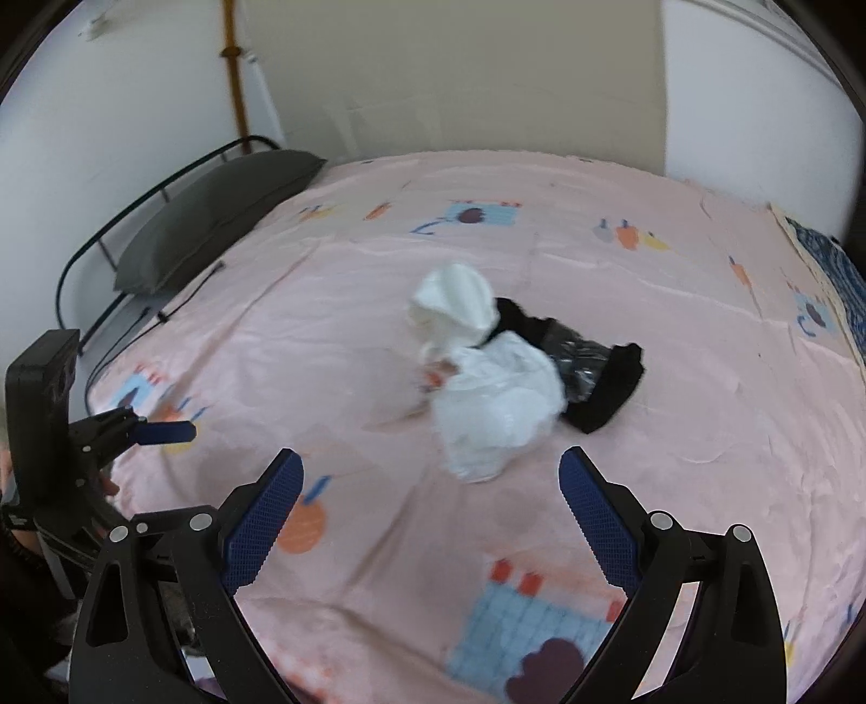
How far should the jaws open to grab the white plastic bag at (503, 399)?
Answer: The span of the white plastic bag at (503, 399) from edge to edge is 8.3 centimeters.
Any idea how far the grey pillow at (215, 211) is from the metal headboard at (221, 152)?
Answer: Between the grey pillow at (215, 211) and the metal headboard at (221, 152), the distance is 47.4 centimeters.
